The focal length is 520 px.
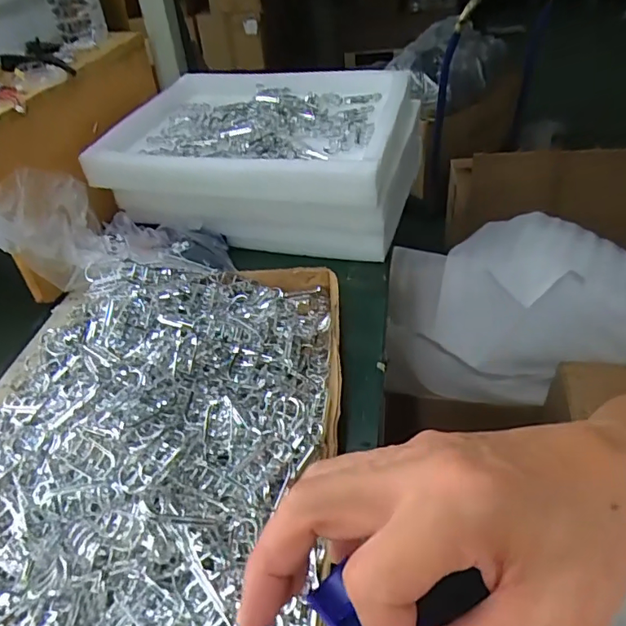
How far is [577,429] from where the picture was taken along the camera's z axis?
21.6cm

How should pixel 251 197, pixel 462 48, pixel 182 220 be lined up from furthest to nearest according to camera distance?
pixel 462 48
pixel 182 220
pixel 251 197

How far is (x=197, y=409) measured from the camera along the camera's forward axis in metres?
0.392

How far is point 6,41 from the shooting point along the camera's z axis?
2.252 feet

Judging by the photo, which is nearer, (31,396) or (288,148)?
(31,396)

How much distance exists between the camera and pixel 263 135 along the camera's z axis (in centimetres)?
64.5

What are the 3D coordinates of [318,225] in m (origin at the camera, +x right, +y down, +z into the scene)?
(0.006, -0.107, 0.634)

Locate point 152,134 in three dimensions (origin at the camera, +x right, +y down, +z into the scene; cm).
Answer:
(-21.0, -23.3, 67.7)

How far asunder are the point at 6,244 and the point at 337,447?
1.280 ft

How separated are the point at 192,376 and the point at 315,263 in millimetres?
301

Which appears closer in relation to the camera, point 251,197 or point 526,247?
point 251,197

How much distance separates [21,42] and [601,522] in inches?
32.48

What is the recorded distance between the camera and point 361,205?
57.4cm

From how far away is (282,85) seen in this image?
31.13 inches

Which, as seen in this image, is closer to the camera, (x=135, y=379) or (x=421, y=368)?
(x=135, y=379)

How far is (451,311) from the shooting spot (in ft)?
3.062

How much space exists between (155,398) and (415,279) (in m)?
0.901

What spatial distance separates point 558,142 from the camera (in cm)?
255.7

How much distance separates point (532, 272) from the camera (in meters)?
1.041

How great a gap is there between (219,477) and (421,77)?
6.790ft

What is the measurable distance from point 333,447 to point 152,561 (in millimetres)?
152

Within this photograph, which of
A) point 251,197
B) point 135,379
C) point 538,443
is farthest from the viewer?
point 251,197

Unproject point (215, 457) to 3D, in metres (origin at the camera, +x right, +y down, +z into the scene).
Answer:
(-0.068, 0.101, 0.361)
